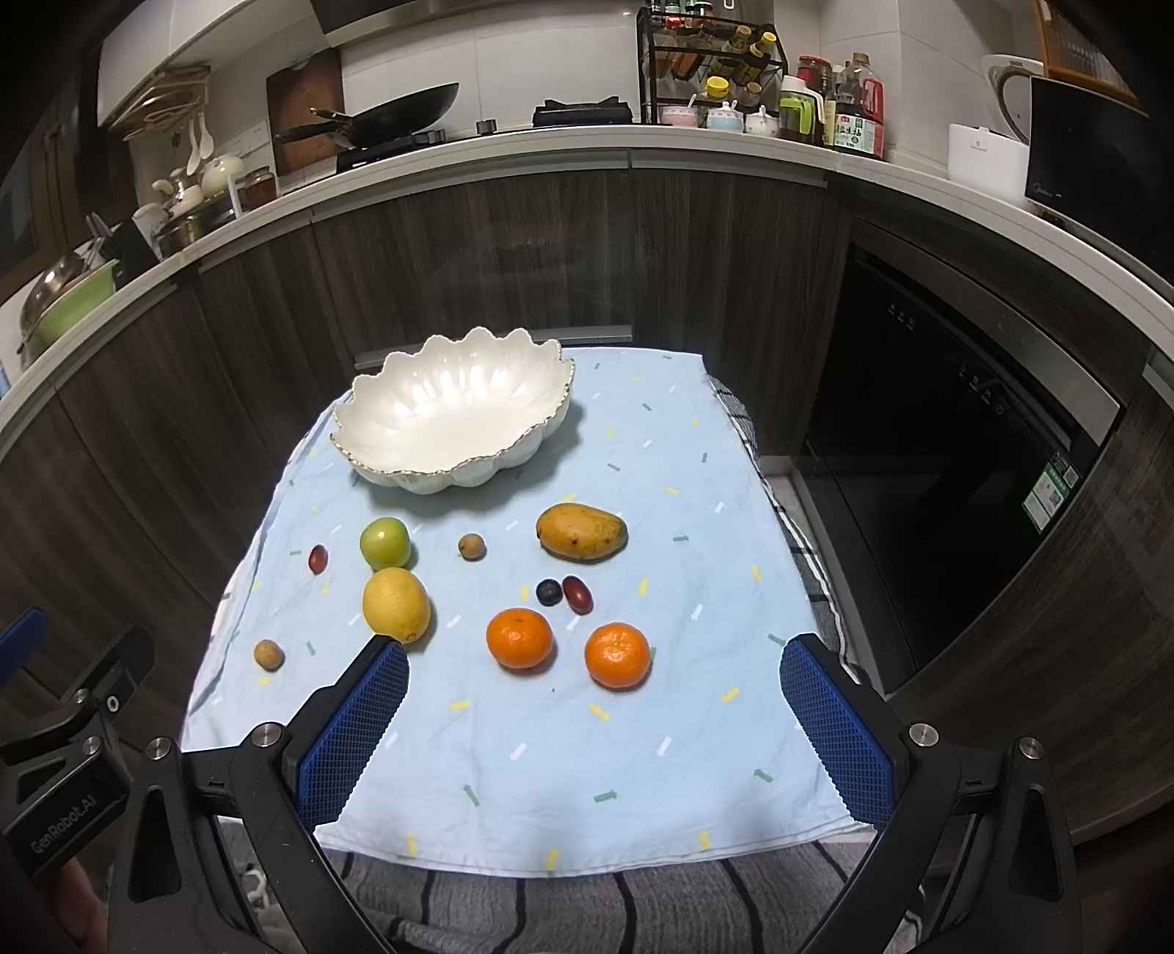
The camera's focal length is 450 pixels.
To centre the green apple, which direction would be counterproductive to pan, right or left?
right

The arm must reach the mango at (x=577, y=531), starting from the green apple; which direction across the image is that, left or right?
right

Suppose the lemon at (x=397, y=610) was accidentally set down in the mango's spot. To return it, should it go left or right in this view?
left

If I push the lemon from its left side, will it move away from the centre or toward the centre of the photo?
toward the centre

